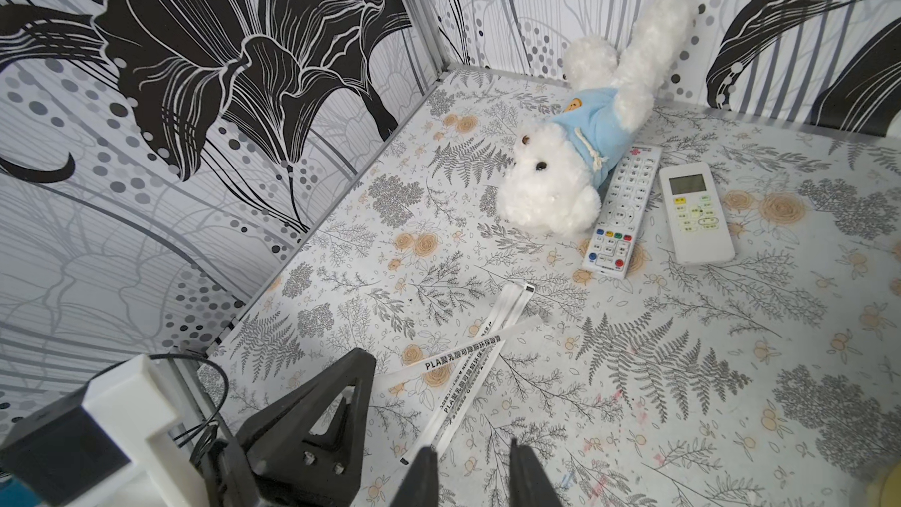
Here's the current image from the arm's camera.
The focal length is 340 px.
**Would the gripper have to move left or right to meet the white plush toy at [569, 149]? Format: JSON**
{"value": "right"}

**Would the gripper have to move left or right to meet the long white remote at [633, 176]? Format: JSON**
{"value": "right"}

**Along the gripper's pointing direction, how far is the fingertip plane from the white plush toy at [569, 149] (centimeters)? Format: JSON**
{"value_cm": 33.9}

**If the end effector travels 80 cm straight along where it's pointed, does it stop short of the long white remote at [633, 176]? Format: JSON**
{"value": false}

